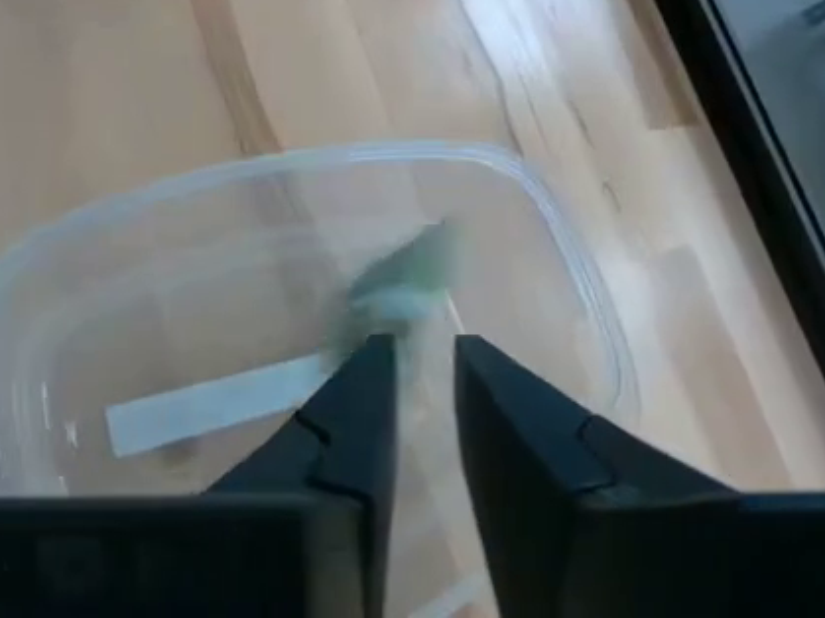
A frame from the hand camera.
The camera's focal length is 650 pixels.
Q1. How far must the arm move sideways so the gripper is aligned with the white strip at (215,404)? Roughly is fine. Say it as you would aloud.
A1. Five centimetres to the left.

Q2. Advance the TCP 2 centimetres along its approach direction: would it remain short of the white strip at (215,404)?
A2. Yes.

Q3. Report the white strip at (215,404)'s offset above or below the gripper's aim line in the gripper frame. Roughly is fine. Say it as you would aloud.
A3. Three centimetres down.

